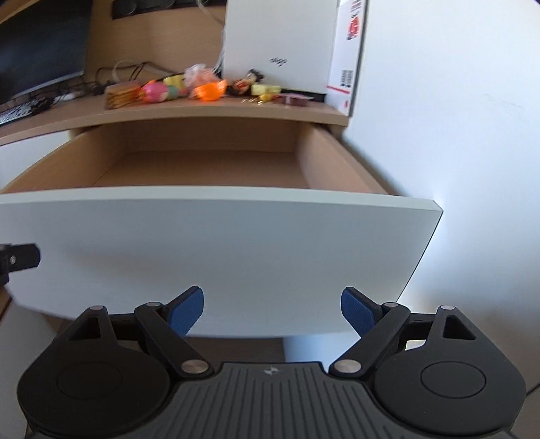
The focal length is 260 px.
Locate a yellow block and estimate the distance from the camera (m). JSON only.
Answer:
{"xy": [265, 89], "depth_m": 0.414}

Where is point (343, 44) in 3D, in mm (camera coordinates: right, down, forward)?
(134, -318, 388)

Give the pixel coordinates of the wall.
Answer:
[442, 116]

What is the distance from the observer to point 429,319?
0.076m

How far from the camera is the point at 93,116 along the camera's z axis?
339mm

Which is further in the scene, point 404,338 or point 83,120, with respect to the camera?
point 83,120

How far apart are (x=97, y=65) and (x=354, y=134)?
3.246ft

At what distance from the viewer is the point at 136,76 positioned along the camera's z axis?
2.565 ft

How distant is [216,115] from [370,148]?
0.220m

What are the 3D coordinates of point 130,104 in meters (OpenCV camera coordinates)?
(-0.254, -0.212, 0.399)

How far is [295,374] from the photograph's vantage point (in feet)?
0.173

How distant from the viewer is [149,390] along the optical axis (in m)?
0.043

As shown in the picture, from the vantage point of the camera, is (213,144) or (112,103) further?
(213,144)

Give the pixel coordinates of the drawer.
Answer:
(205,168)

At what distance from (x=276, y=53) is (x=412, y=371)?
0.526 m

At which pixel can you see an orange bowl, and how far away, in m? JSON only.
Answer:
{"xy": [209, 91], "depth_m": 0.380}

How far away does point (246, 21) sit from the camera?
1.309 feet

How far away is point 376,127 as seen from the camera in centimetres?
30.8

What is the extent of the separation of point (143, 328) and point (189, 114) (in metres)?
0.347

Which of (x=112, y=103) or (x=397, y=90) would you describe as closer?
(x=397, y=90)

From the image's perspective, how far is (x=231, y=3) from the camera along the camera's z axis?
0.376 metres

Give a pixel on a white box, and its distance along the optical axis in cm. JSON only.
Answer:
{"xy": [279, 39], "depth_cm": 42.1}
